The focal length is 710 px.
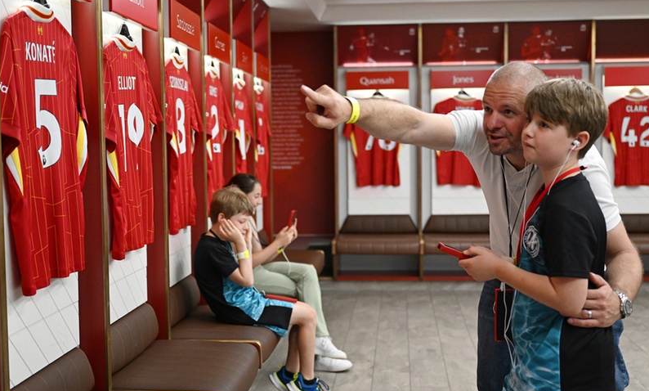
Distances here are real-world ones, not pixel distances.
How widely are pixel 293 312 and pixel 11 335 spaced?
1718mm

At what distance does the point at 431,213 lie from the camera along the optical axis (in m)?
7.74

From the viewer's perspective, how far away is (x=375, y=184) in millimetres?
7728

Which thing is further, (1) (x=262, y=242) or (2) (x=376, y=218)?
(2) (x=376, y=218)

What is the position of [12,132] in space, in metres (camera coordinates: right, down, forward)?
(-1.03, -0.21, 2.36)

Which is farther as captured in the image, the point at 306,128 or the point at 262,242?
the point at 306,128

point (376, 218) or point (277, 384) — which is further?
point (376, 218)

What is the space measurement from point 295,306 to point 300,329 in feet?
0.43

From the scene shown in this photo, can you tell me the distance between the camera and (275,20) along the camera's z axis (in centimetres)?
740

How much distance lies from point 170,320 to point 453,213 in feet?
14.6

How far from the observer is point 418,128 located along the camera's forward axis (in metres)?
2.15

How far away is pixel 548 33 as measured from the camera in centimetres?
747

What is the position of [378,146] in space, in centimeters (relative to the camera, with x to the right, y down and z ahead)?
(58, -53, 764)

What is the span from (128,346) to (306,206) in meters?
5.04

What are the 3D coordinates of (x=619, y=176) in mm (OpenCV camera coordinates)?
(3140, -205, 7550)

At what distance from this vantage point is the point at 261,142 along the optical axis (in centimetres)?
658

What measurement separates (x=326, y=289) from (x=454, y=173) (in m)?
1.85

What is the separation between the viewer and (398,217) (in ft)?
25.3

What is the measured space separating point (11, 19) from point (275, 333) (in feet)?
7.13

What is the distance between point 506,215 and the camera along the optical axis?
7.01ft

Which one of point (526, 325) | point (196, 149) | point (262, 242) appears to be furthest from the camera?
point (262, 242)

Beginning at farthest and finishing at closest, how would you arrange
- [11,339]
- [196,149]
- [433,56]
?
[433,56]
[196,149]
[11,339]

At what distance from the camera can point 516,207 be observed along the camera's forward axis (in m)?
2.10
